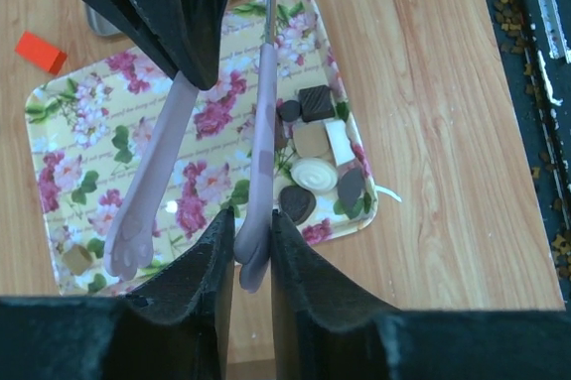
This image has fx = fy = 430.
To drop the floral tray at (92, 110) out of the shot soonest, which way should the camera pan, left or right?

right

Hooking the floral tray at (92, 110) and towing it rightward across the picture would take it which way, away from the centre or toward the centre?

toward the centre

